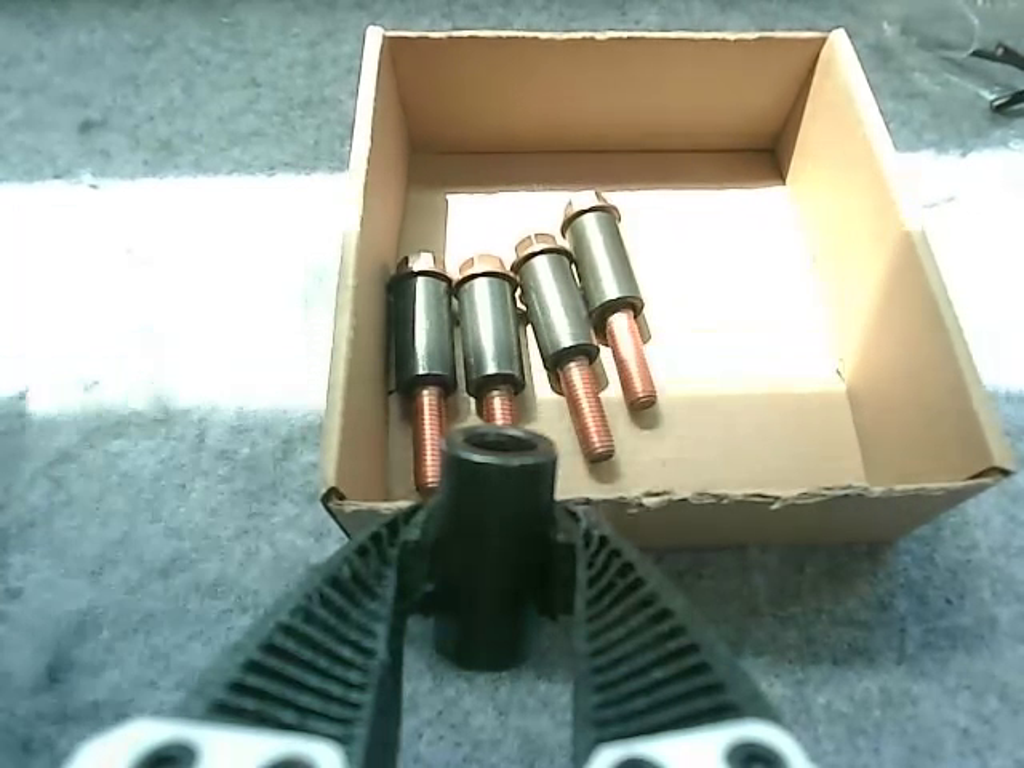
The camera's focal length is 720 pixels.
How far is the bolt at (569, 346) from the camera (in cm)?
20.9
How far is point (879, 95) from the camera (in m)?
0.297
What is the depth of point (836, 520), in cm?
17.7
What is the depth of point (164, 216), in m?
0.250
